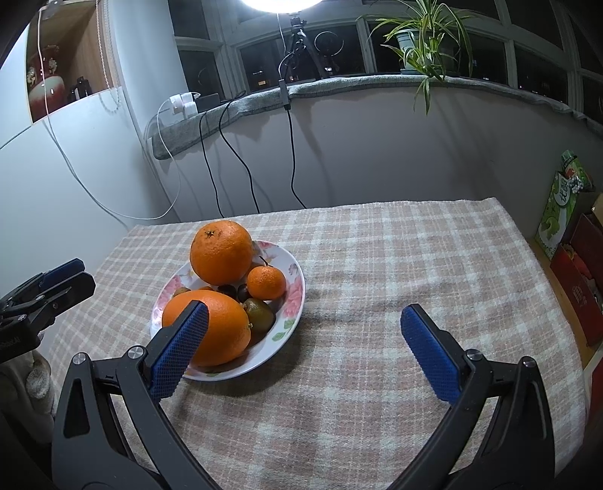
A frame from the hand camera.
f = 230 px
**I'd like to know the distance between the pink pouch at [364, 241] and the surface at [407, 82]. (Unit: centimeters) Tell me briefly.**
I don't see a pink pouch.

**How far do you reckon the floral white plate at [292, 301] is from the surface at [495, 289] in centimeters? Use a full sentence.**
The vector from the floral white plate at [292, 301] to the surface at [495, 289] has a length of 21.8 cm.

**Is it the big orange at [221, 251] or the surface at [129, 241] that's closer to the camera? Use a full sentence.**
Of the big orange at [221, 251] and the surface at [129, 241], the camera is closer to the big orange at [221, 251].

